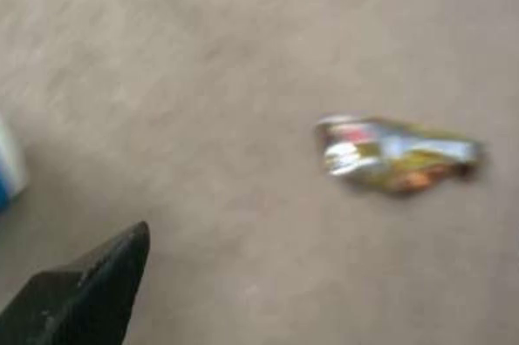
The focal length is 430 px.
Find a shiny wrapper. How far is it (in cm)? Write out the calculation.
Position in the image: (399, 154)
Edges: (319, 139), (469, 174)
Size in the image = √((469 − 319)² + (174 − 139)²) = 154 px
Actual size ≈ 19.1 cm
Distance from the camera = focal length × actual size ÷ size in the image = 430 × 19.1 ÷ 154 = 53.3 cm
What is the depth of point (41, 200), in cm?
43.6
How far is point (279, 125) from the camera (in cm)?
51.1
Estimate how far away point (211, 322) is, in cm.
42.3
